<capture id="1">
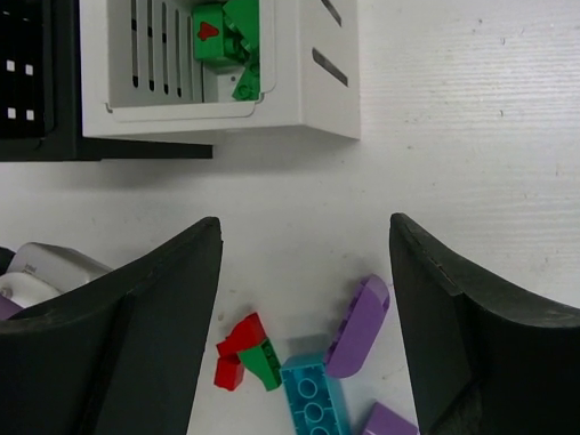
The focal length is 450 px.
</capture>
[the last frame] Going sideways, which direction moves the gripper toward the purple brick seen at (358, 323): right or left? right
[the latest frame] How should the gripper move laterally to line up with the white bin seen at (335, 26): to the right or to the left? right
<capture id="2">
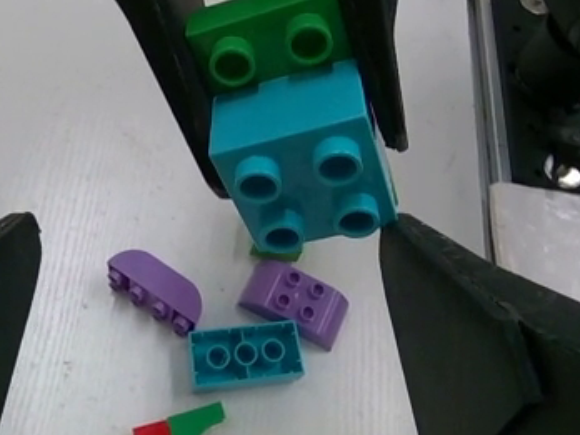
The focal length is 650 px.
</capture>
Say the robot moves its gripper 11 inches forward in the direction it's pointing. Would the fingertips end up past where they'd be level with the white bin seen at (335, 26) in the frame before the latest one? yes
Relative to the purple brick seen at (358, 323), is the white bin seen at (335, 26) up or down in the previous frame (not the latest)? up
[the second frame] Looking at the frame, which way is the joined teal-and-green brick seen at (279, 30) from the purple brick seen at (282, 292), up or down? up
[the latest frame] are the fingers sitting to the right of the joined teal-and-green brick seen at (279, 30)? no
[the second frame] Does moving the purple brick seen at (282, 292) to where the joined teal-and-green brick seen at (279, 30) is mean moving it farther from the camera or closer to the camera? closer
